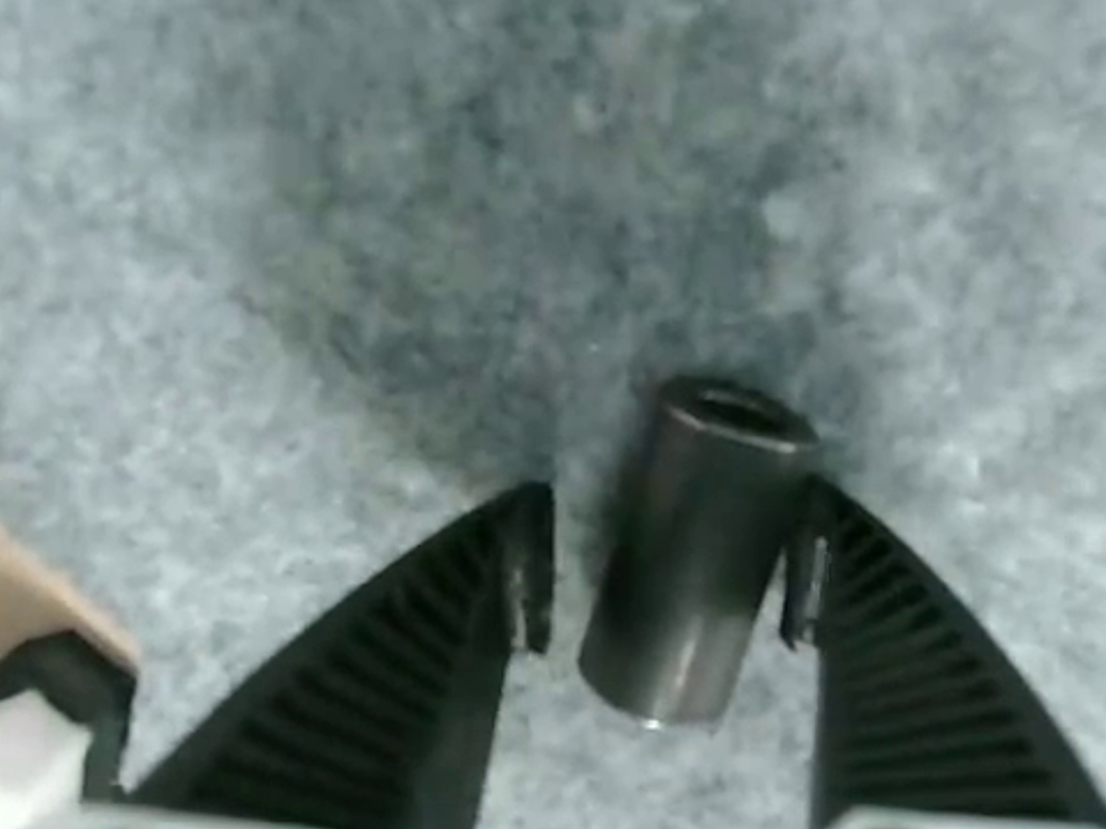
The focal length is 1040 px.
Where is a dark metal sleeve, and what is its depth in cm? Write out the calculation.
Position in the image: (696, 541)
Opposite edges: (630, 715), (751, 390)
Apparent size = sqrt((751 - 630)**2 + (715 - 390)**2) = 347 px
Physical size ~ 3.7 cm
Depth = focal length * physical size / apparent size = 1040 * 3.7 / 347 = 11.1 cm
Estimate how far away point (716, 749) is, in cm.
12.8
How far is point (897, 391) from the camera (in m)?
0.115
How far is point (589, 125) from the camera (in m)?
0.110
